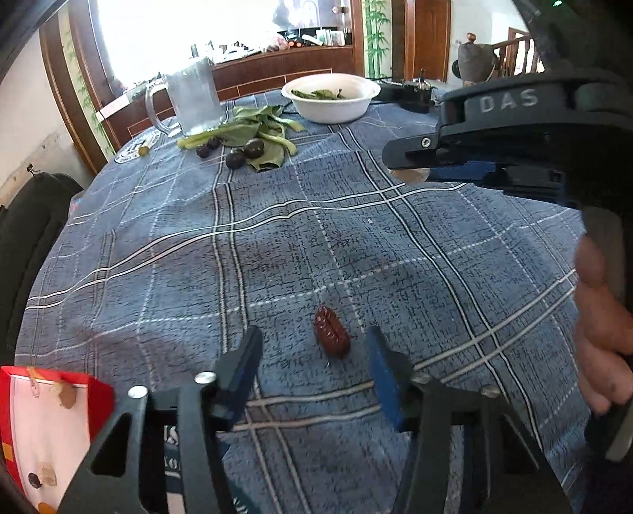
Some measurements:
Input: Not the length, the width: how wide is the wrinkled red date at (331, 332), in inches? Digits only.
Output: 0.7
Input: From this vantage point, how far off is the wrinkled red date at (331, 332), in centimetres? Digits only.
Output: 13.1
